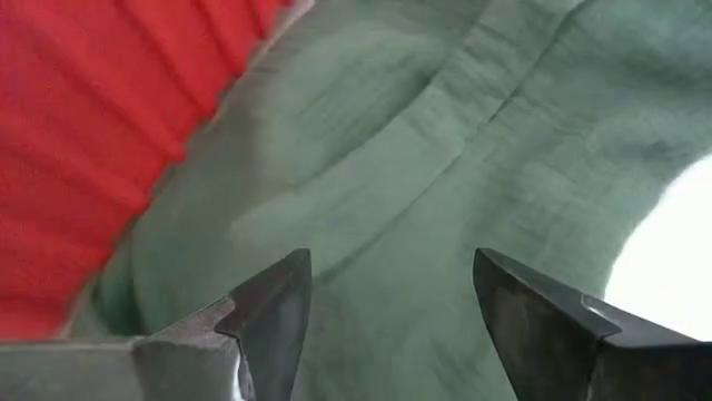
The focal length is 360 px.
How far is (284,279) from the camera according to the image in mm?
83

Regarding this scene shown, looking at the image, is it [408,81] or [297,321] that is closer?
[297,321]

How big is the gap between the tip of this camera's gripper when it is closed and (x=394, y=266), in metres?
0.056

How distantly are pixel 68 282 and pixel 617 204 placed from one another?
0.821 feet

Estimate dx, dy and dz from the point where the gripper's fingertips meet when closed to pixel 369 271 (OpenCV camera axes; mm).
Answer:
(-5, 12, 55)

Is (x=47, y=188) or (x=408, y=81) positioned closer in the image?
(x=47, y=188)

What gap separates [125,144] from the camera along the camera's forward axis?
154 millimetres

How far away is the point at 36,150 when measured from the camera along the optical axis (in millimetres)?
121

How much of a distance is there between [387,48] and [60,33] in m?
0.150

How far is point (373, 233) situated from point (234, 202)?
73mm

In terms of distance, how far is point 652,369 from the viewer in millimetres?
48

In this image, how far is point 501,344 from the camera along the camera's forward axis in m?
0.089

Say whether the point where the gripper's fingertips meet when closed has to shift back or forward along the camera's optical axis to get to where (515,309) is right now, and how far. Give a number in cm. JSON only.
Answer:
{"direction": "back", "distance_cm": 2.8}

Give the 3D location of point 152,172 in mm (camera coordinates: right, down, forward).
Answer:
(-101, -16, 176)

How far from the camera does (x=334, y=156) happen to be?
0.640 feet

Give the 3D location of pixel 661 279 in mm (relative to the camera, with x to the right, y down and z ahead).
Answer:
(130, 32, 153)

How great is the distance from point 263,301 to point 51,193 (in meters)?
0.116

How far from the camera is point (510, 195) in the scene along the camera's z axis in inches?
6.73

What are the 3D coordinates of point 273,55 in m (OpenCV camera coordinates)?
(-0.051, -0.088, 0.212)

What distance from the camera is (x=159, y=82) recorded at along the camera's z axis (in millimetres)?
157

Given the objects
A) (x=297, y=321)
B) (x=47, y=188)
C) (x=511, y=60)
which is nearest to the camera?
(x=297, y=321)

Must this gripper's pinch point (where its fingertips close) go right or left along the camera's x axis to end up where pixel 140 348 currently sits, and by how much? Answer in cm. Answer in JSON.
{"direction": "left", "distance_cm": 3.2}

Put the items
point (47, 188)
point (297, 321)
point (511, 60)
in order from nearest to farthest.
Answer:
point (297, 321) → point (47, 188) → point (511, 60)

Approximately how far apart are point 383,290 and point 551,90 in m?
0.135

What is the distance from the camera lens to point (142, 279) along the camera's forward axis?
17.1cm

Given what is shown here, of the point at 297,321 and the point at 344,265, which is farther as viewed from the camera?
the point at 344,265

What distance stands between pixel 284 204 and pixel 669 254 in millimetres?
176
